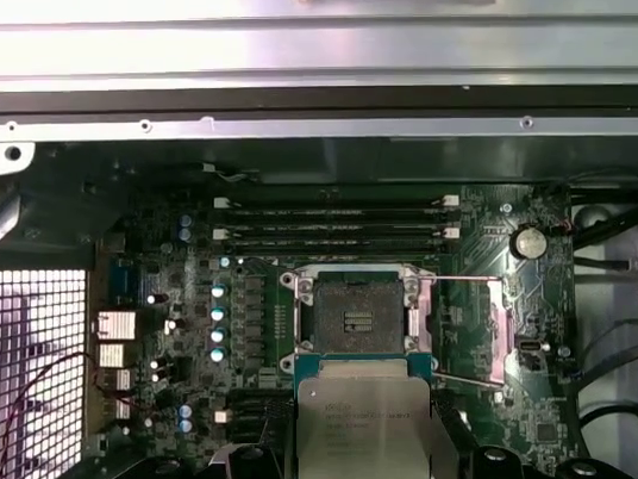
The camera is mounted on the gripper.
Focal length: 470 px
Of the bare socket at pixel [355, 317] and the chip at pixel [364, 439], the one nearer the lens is the chip.
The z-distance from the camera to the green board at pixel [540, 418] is 0.302 m.
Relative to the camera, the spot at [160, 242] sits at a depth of 0.322 m.
